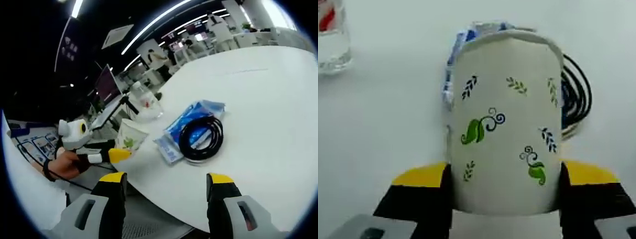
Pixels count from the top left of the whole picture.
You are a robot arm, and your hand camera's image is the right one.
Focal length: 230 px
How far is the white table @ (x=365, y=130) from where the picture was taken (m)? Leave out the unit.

0.222

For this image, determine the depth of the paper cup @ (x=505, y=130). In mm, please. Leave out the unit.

95

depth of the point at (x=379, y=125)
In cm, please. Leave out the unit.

23.0

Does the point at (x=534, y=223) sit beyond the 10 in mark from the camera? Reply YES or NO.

NO

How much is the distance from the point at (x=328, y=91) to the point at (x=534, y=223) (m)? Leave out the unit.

0.260

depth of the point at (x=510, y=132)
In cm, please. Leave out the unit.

9.5

